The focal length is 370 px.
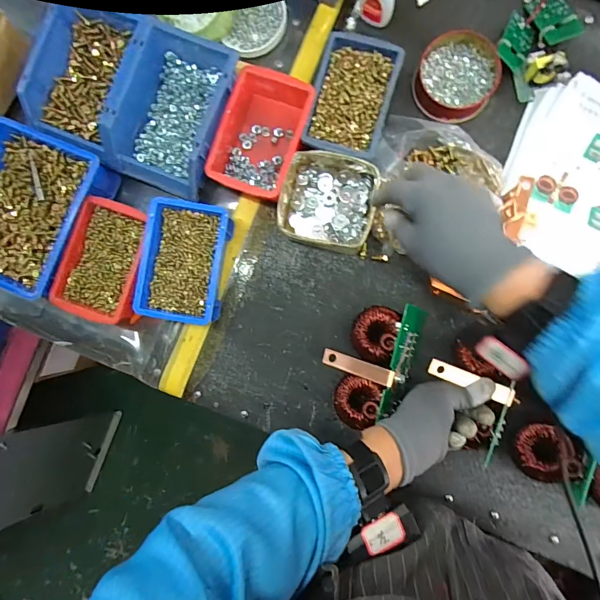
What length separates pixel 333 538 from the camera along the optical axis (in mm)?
290

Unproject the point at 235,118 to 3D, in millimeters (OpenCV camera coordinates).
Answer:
(-84, -235, 486)

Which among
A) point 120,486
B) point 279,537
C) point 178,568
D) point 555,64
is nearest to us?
point 178,568

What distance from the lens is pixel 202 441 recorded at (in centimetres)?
124.1

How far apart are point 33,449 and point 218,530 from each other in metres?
1.069

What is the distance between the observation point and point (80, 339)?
51.8 centimetres

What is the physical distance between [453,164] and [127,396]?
3.848 feet

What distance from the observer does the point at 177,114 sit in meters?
0.506

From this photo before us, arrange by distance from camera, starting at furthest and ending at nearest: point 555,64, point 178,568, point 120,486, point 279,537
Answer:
point 120,486 > point 555,64 > point 279,537 > point 178,568

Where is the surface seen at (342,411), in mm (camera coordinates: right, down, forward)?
(53, 140, 468)

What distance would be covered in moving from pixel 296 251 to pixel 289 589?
0.362m

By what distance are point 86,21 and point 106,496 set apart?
51.17 inches

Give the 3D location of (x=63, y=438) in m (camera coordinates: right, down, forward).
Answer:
(-0.706, 0.413, 1.118)

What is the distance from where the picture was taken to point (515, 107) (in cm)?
48.9

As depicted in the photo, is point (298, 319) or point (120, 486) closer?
point (298, 319)

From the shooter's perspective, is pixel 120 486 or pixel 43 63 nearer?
pixel 43 63

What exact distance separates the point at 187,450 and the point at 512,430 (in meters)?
1.062

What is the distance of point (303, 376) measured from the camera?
502mm

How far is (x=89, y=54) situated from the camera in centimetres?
49.0

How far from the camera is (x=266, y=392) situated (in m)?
0.503

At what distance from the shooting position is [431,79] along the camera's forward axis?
0.478 metres

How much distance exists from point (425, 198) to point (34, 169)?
486 mm

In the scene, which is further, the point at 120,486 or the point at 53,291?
the point at 120,486
